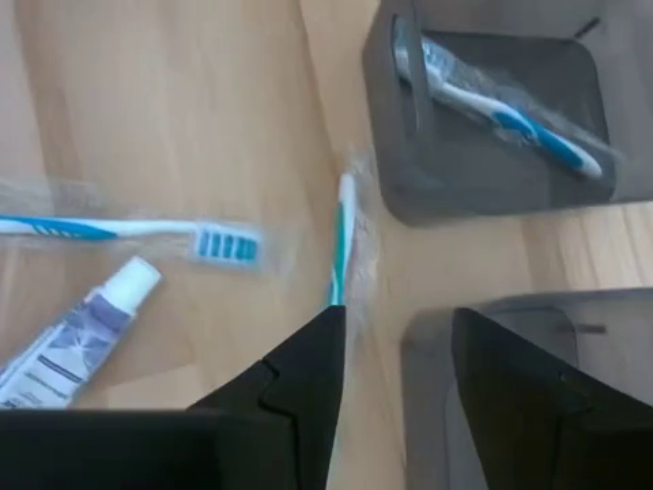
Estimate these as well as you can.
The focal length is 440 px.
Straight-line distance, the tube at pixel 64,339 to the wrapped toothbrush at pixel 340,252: 13.0 cm.
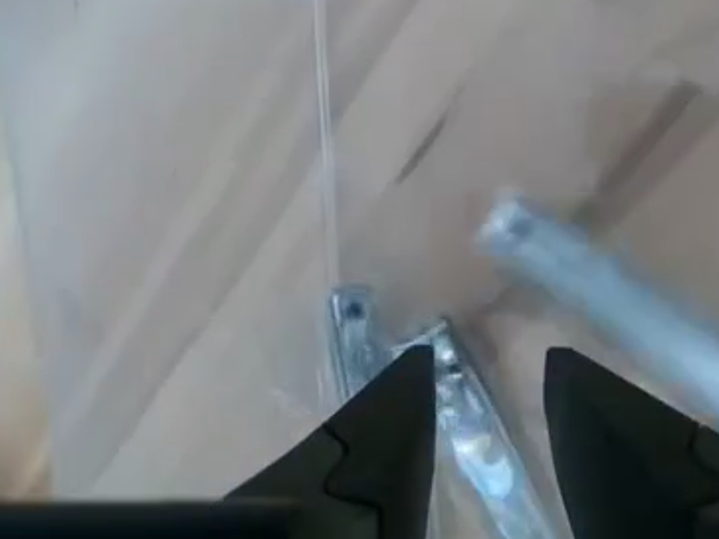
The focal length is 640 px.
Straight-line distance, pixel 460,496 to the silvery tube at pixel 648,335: 6.3 cm.
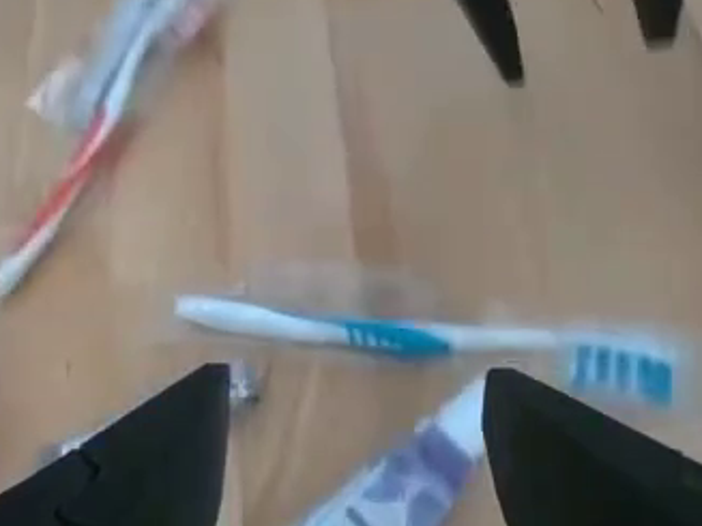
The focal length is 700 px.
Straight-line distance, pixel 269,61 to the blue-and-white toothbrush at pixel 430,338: 14.2 cm.
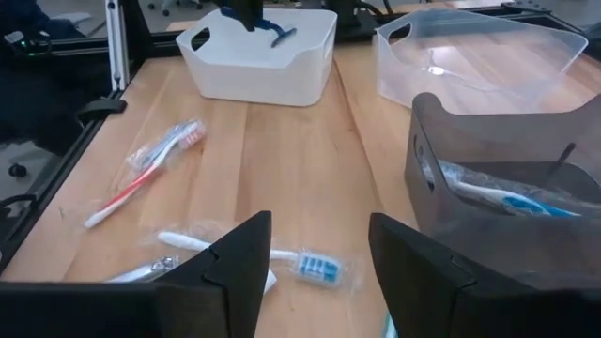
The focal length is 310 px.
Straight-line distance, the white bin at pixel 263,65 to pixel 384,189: 20.9 cm.
